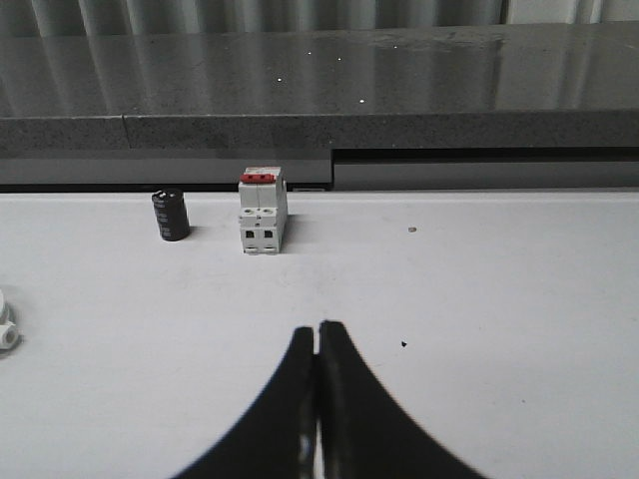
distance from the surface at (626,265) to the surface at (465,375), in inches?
Around 8.1 in, point to point.

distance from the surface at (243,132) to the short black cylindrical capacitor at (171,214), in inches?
Around 4.9 in, point to point.

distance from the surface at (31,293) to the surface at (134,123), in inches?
Around 8.3 in, point to point.

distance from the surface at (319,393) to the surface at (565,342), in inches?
Around 12.6 in, point to point.

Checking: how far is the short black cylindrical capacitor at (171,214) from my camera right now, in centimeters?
48.2 cm, roughly.

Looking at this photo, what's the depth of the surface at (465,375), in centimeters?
About 32.9 cm.

